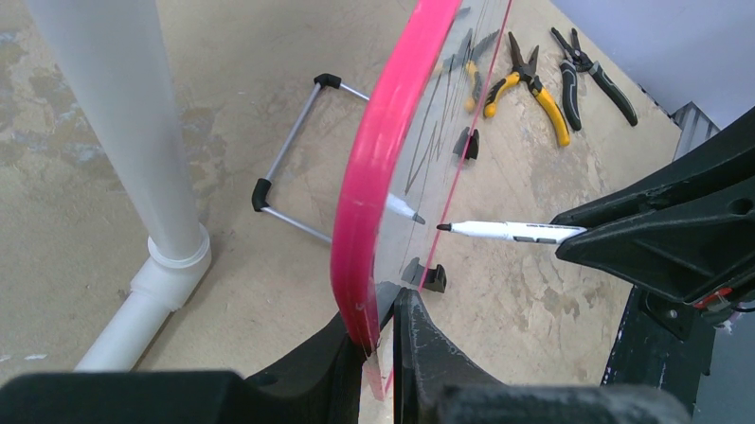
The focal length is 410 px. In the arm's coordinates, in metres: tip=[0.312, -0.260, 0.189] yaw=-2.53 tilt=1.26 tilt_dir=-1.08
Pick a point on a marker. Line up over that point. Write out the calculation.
Marker: at (550, 234)
Where the gripper would land: (312, 348)
Gap right in the picture ≈ 0.093 m
Gap up in the picture ≈ 0.044 m
Picture right, in the arm's axes = (cos(yaw), sin(yaw)) = (cos(-2.53), sin(-2.53)) = (-0.819, -0.574)
Picture up, in the arm's axes = (-sin(yaw), cos(yaw)) = (0.574, -0.819)
Move = gap right × picture right + gap up × picture up = 0.093 × (-0.819, -0.574) + 0.044 × (0.574, -0.819) = (-0.051, -0.089) m
Target = tip + move = (0.312, -0.260) + (-0.051, -0.089) = (0.261, -0.349) m
Distance to move = √((-0.051)² + (-0.089)²) = 0.103 m
Lined up before the move (within 0.02 m)? 0.103 ≥ 0.02, so no
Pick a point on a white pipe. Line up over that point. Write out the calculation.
White pipe: at (101, 33)
Where the gripper would land: (312, 348)
Gap right in the picture ≈ -0.089 m
Gap up in the picture ≈ 0.046 m
Picture right, in the arm's axes = (cos(yaw), sin(yaw)) = (cos(-2.53), sin(-2.53)) = (-0.819, -0.574)
Picture up, in the arm's axes = (-sin(yaw), cos(yaw)) = (0.574, -0.819)
Move = gap right × picture right + gap up × picture up = -0.089 × (-0.819, -0.574) + 0.046 × (0.574, -0.819) = (0.099, 0.013) m
Target = tip + move = (0.312, -0.260) + (0.099, 0.013) = (0.411, -0.247) m
Distance to move = √(0.099² + 0.013²) = 0.100 m
Lined up before the move (within 0.02 m)? 0.100 ≥ 0.02, so no
